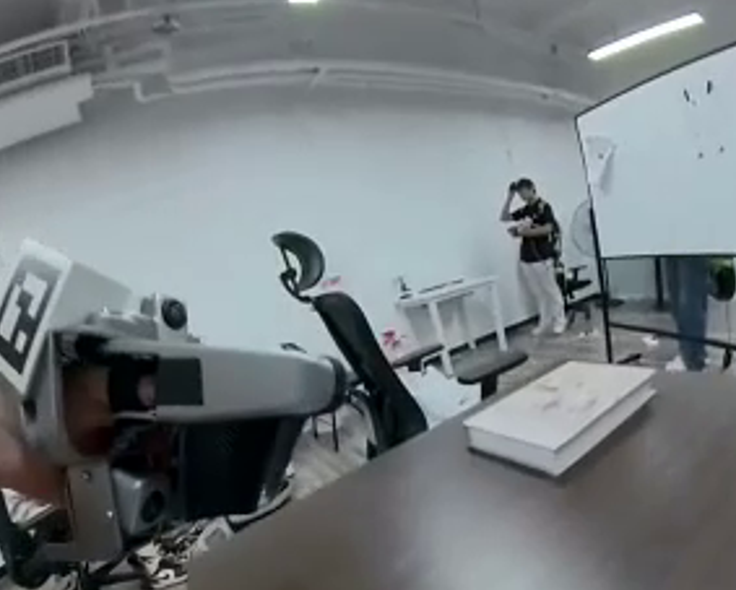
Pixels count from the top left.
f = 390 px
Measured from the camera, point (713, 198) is 1.429 m away.
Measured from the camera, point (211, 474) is 0.192 m away.
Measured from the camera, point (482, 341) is 4.437 m away.
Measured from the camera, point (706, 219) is 1.492 m away.
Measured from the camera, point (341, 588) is 0.306 m away.
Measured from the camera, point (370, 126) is 3.987 m away.
